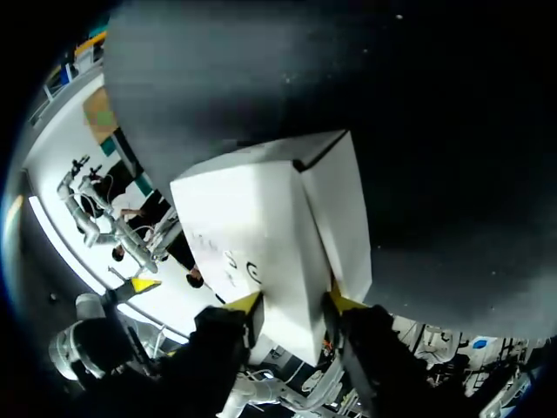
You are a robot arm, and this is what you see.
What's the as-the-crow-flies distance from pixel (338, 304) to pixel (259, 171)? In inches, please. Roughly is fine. 3in
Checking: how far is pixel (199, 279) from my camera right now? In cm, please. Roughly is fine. 243cm
